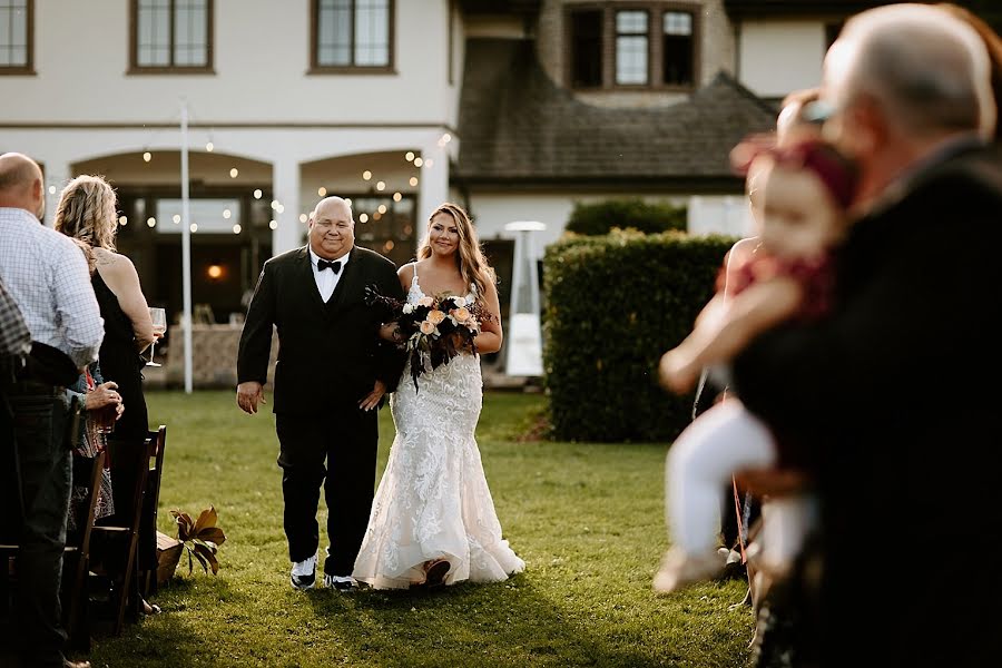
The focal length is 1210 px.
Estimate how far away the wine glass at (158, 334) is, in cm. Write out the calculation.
Edges: (159, 307), (154, 367)
Real size ≈ 31.5 cm
Apparent size = √((159 − 154)² + (367 − 307)²) = 60 px
Distance from the camera = focal length × real size ÷ apparent size = 1210 × 31.5 ÷ 60 = 635.2 cm
